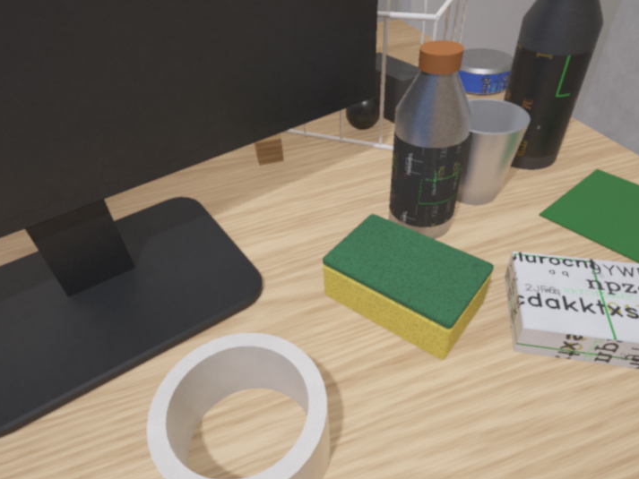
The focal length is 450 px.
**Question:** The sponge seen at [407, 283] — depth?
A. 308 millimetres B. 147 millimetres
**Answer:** A

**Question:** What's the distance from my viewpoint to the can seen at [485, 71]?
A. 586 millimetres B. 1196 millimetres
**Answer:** A

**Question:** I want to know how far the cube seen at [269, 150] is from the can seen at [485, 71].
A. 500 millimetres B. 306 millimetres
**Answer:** B

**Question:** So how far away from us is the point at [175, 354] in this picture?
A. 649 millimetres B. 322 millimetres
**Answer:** B

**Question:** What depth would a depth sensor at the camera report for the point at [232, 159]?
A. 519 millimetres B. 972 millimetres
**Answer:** A

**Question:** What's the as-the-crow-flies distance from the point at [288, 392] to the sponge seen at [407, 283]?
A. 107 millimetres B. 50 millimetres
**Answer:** A

